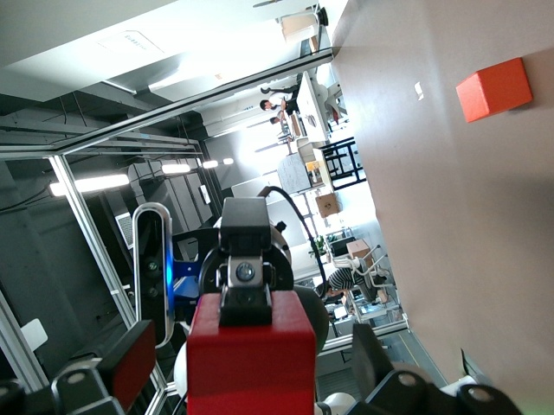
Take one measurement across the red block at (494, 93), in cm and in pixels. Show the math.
Real size ≈ 5.0 cm
Opposite edges: (486, 67), (501, 112)
Size in the image = √((501 - 486)² + (112 - 67)²) = 47 px
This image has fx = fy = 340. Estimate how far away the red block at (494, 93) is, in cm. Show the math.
Distance from the camera = focal length · real size / size in the image = 340 · 5.0 / 47 = 36.2 cm
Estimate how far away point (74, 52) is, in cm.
249.3
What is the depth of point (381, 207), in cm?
124.4
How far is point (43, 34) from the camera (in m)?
2.29
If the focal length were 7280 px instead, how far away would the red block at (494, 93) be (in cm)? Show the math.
Distance from the camera = focal length · real size / size in the image = 7280 · 5.0 / 47 = 774.5 cm
